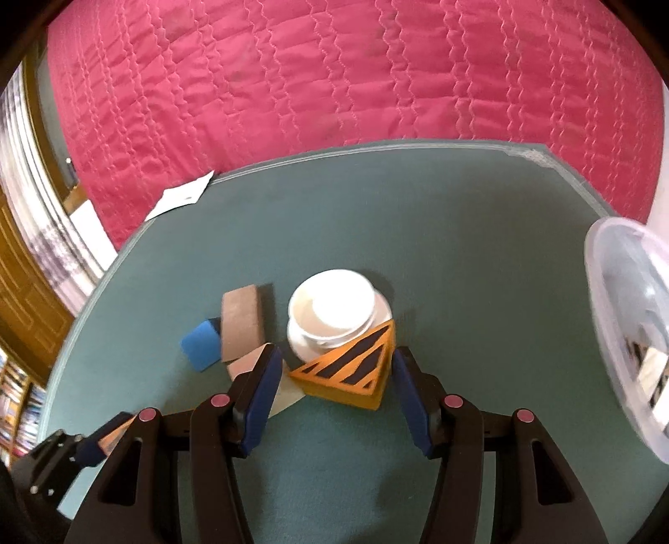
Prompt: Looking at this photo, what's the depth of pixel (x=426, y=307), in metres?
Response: Roughly 0.159 m.

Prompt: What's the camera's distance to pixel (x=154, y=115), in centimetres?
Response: Roughly 35.2 cm.

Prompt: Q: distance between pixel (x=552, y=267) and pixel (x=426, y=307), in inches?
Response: Roughly 4.7 in.

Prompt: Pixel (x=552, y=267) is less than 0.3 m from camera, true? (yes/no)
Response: Yes.

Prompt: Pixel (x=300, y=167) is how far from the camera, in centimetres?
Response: Roughly 35.9 cm.

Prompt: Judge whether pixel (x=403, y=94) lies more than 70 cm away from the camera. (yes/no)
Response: No.

